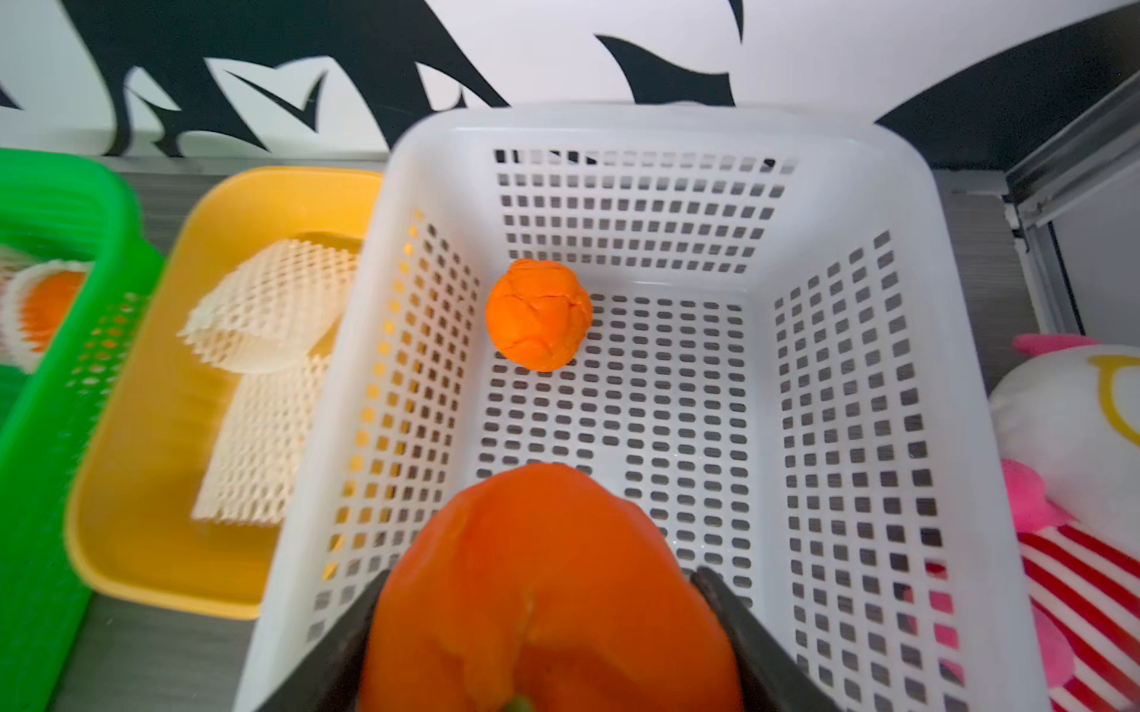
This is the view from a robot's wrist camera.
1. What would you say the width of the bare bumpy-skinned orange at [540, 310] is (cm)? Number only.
6.0
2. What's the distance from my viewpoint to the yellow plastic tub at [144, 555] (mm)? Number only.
217
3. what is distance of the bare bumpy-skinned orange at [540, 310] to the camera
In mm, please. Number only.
223
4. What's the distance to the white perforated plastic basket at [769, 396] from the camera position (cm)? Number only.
25.6
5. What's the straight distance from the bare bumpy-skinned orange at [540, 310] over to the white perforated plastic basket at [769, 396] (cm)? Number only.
15.8
